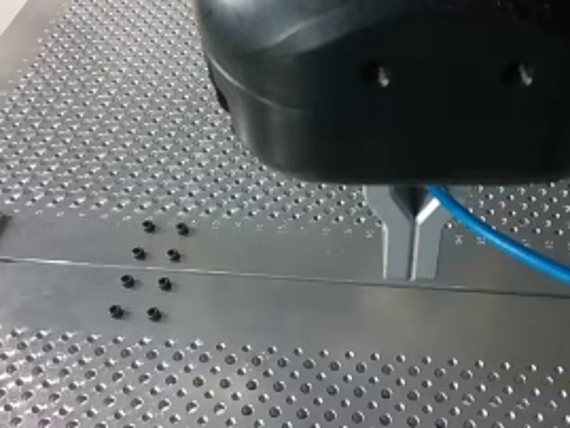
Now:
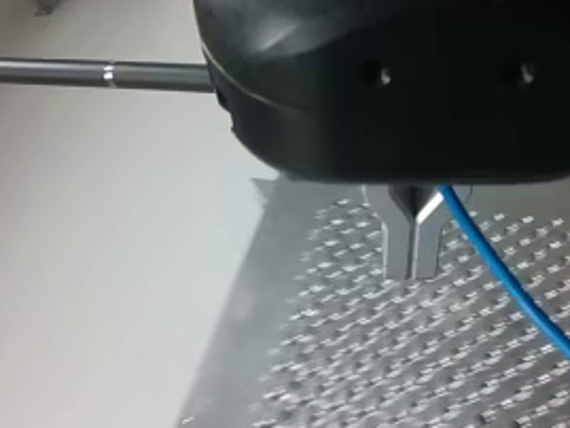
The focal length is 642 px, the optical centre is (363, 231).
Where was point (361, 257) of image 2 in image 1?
out of view
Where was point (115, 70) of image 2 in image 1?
out of view
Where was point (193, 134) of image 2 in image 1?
out of view
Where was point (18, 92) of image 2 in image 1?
out of view
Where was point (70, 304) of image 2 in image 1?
out of view
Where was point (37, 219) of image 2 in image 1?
out of view
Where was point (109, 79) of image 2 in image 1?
out of view
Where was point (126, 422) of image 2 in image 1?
out of view
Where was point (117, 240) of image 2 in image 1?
out of view
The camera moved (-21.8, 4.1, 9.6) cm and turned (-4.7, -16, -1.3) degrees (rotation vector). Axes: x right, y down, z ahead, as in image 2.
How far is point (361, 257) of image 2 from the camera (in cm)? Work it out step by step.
In image 1: out of view, so can't triangulate
Depth ~ 46.8 cm
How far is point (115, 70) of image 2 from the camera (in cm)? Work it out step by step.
In image 1: out of view, so can't triangulate
Depth ~ 70.7 cm
